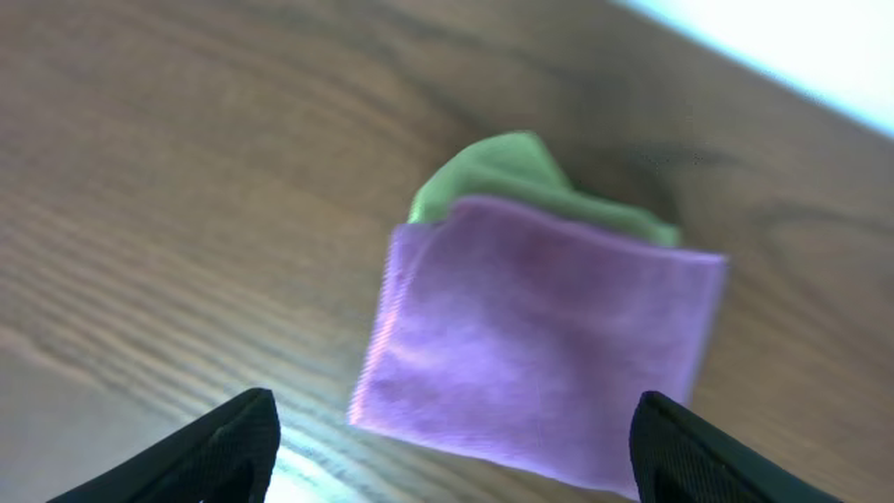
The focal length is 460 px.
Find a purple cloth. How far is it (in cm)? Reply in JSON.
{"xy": [545, 320], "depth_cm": 21.0}
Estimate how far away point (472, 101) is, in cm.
28.2
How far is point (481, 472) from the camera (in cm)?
25.4
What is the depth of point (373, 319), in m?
0.259
